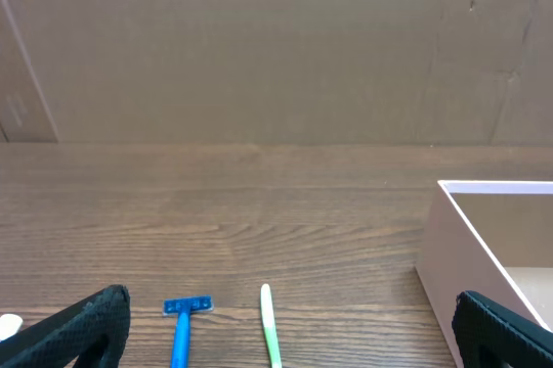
<question>If I exchange the positions of the toothpaste tube at (x=4, y=328) and the blue plastic razor at (x=184, y=306), which way does the toothpaste tube at (x=4, y=328) travel in this photo, left or right?</question>
<answer>right</answer>
<question>Suppose the image is rotated so its left edge becomes the top edge. Would the blue plastic razor at (x=184, y=306) be above or below the toothpaste tube at (x=4, y=328)?</question>
<answer>below</answer>
